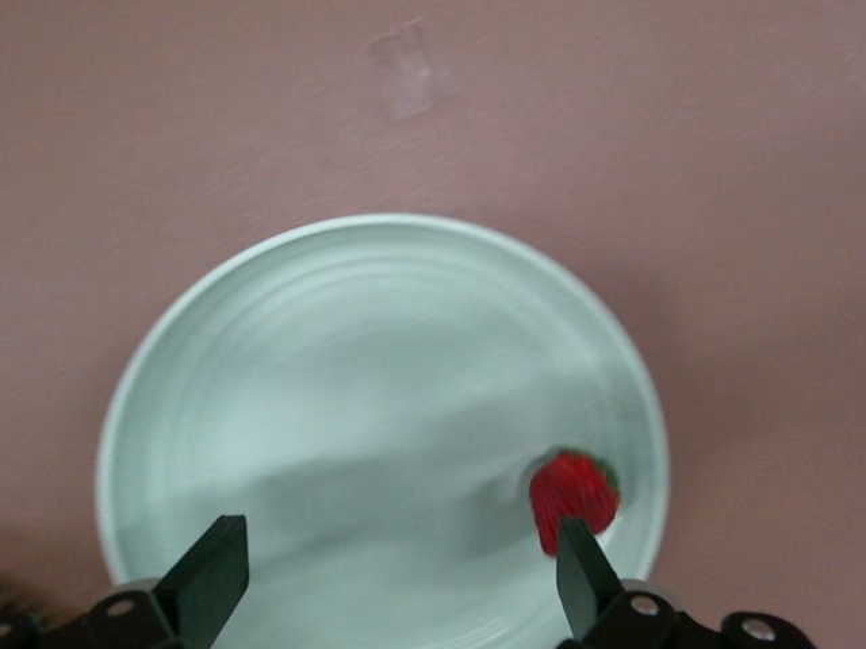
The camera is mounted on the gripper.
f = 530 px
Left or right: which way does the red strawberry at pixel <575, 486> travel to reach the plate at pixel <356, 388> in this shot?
left
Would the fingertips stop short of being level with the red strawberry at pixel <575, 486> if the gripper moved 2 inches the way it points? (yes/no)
no
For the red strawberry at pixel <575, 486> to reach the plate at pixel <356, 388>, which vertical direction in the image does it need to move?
up
